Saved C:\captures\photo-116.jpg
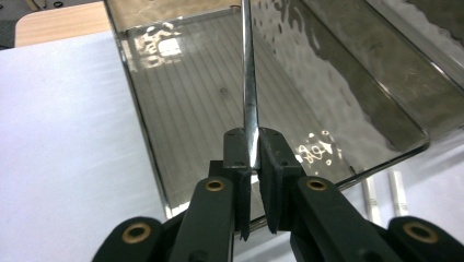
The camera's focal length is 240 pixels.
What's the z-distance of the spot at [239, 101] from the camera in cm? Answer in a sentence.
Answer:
The camera is separated from the spot at [239, 101] by 23.5 centimetres.
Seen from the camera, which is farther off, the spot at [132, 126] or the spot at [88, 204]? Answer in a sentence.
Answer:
Measured from the camera, the farther of the spot at [132, 126] and the spot at [88, 204] is the spot at [132, 126].
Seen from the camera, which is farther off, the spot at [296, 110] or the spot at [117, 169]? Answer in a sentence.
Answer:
Seen from the camera, of the spot at [296, 110] and the spot at [117, 169] the further one is the spot at [296, 110].
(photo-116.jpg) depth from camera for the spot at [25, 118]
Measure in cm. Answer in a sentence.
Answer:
In camera coordinates, the spot at [25, 118] has a depth of 21.4 centimetres.
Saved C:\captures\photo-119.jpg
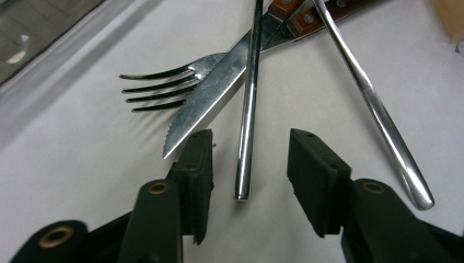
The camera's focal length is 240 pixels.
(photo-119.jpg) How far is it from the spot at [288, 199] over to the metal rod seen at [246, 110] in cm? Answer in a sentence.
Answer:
In the real scene, the spot at [288, 199] and the metal rod seen at [246, 110] are separated by 5.2 centimetres, point to point.
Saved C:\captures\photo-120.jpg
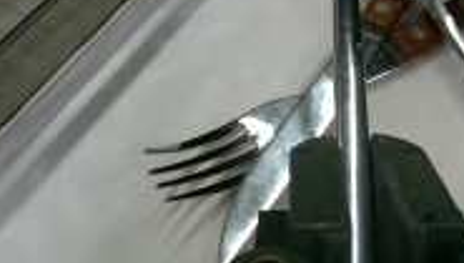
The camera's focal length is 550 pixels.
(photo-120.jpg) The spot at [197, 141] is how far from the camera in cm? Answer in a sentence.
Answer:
Looking through the camera, the spot at [197, 141] is about 19.4 centimetres away.
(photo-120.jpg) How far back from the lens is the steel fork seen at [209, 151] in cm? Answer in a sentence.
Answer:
The depth of the steel fork seen at [209, 151] is 19.3 centimetres.
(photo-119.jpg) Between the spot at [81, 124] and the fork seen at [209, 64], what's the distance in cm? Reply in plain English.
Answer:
Straight-line distance, the spot at [81, 124] to the fork seen at [209, 64]: 7.5 centimetres.
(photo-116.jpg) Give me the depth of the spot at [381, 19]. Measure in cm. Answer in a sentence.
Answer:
In camera coordinates, the spot at [381, 19] has a depth of 19.5 centimetres.
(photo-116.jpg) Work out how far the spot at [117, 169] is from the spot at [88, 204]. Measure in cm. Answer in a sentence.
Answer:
Going straight from the spot at [117, 169] to the spot at [88, 204] covers 3.2 centimetres.
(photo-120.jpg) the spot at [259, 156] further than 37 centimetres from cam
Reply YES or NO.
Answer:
NO
